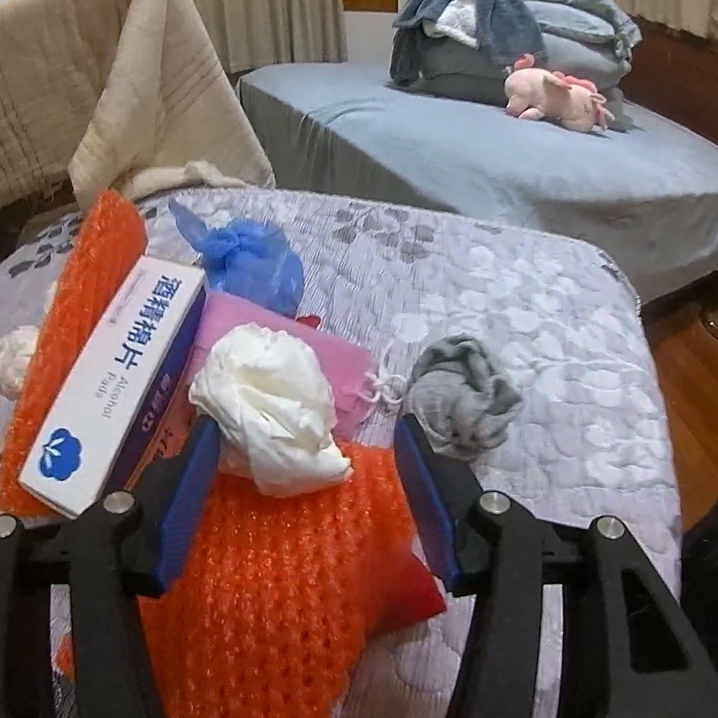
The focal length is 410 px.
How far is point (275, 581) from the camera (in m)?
0.11
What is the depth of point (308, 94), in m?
1.11
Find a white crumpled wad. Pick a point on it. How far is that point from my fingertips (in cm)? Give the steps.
Where the fingertips would meet: pixel (311, 438), depth ≈ 12.9 cm
White crumpled wad: pixel (275, 404), depth ≈ 11.6 cm
Ahead = object depth - fingertip depth = 11.6 - 12.9 = -1.3 cm
Right of the fingertips ≈ -1.0 cm
Down from the fingertips ≈ -1.4 cm
Total distance = √(ahead² + right² + down²) = √((-1.3)² + (-1.0)² + (-1.4)²) = 2.2 cm
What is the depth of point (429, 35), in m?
1.02
